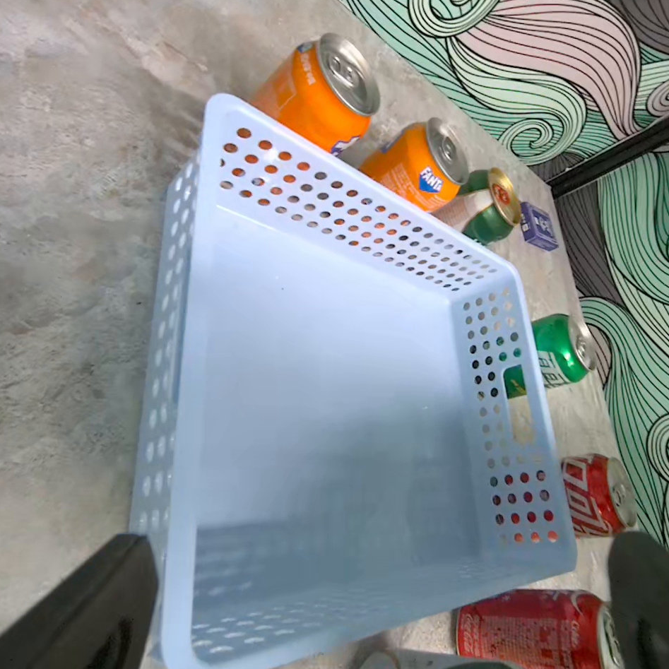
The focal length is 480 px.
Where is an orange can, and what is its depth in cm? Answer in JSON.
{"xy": [320, 92], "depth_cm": 28.7}
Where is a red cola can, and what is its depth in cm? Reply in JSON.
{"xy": [602, 506], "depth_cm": 39.5}
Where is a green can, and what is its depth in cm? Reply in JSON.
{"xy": [560, 333], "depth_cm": 44.8}
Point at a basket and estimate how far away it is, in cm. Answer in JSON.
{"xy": [334, 468], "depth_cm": 33.2}
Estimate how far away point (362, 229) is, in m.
0.382
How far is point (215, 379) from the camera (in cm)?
28.7
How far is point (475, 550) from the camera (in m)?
0.417
